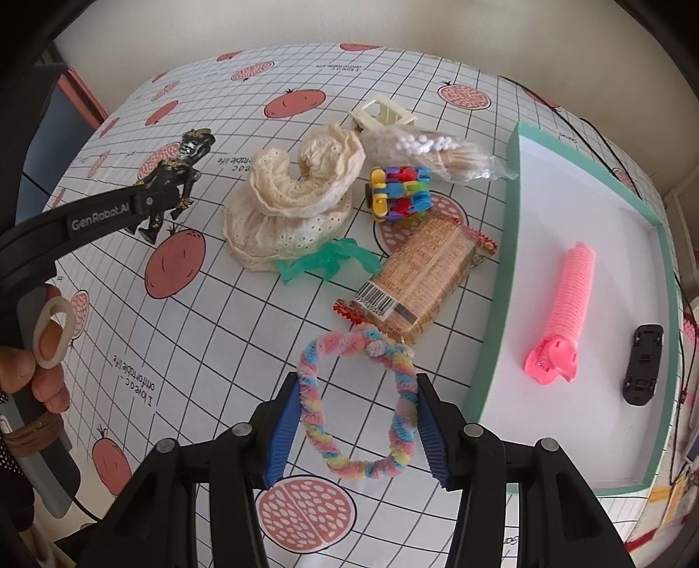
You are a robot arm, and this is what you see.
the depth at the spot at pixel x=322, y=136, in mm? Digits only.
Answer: 142
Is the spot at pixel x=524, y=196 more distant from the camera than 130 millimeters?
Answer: Yep
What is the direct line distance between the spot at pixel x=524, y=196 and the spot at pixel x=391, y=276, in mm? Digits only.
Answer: 147
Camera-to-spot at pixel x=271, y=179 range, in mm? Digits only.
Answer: 140
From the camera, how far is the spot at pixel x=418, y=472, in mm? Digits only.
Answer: 137
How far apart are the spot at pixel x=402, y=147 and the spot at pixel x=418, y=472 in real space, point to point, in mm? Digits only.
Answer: 198
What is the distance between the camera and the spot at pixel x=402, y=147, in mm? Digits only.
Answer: 143
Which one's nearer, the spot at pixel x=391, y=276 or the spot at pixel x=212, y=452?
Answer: spot at pixel x=212, y=452
